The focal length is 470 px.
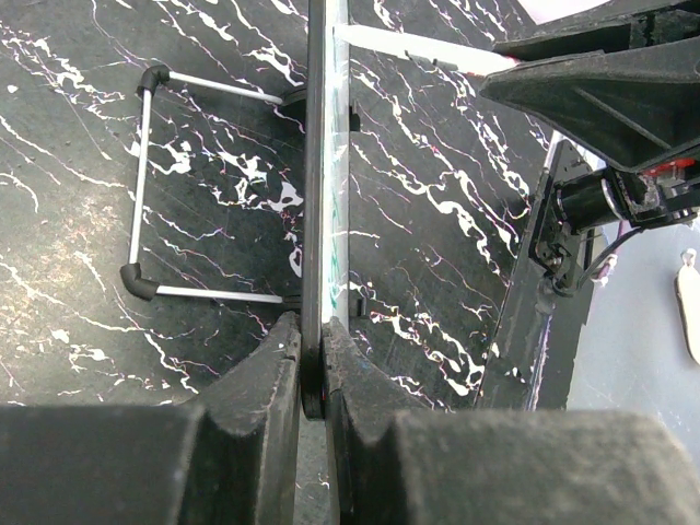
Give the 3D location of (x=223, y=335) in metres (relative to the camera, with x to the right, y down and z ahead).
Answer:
(-0.082, 0.047, 0.301)

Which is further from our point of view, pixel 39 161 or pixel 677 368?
pixel 677 368

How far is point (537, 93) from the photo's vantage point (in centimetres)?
20.5

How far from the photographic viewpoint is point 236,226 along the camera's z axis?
0.32 m

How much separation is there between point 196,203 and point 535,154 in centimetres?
43.4

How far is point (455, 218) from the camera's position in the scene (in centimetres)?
46.7

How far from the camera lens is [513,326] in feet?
1.58

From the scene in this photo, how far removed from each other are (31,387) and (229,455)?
0.25 metres

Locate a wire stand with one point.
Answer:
(141, 186)

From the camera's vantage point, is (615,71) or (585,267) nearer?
(615,71)

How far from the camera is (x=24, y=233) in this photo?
0.25m

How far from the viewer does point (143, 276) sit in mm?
279

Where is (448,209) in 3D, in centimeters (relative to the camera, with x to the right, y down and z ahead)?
(9.4, -5.1, 46.4)

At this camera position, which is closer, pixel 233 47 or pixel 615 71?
pixel 615 71

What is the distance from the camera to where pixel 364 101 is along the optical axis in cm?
42.9

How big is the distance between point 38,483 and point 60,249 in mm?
268

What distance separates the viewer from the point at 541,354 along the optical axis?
0.50 metres

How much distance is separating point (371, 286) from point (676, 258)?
2.042 feet
